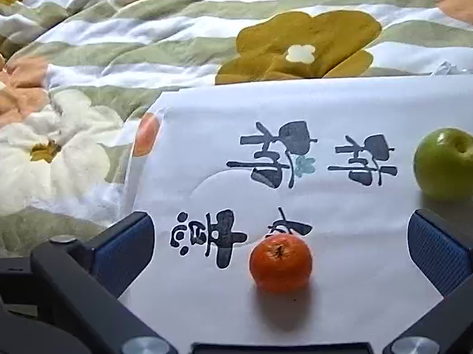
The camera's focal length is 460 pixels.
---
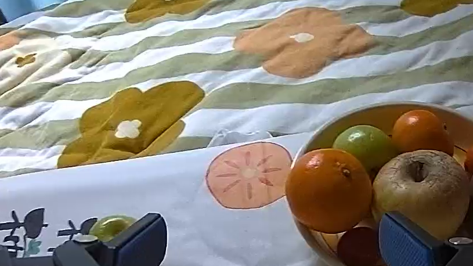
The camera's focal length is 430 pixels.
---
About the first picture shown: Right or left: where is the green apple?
Right.
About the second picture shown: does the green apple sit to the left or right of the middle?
Right.
